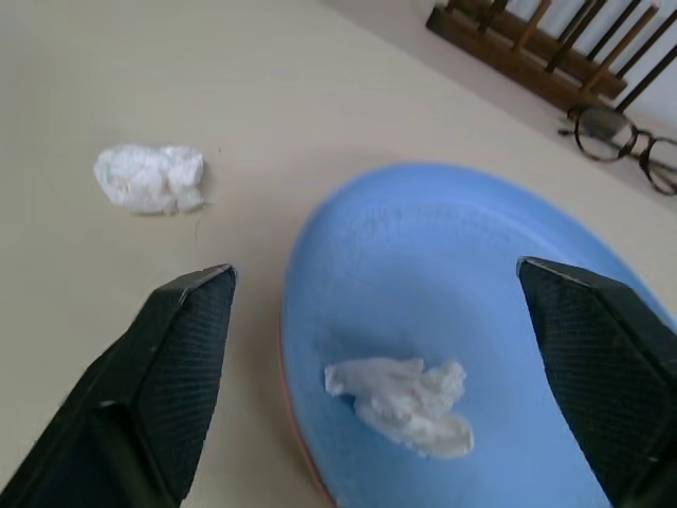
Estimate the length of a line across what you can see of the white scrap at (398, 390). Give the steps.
True size ≈ 2.9 cm
Opposite edges: (397, 442), (400, 360)
Size in pixels = √((400 − 397)² + (442 − 360)²) = 82 px
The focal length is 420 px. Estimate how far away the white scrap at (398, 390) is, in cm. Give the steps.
Depth = focal length × true size / size in pixels = 420 × 2.9 / 82 = 14.9 cm
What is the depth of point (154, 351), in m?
0.062
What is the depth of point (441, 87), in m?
0.350
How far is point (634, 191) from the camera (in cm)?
35.6
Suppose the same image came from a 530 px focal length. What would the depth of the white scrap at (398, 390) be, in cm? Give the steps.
Depth = focal length × true size / size in pixels = 530 × 2.9 / 82 = 18.7 cm
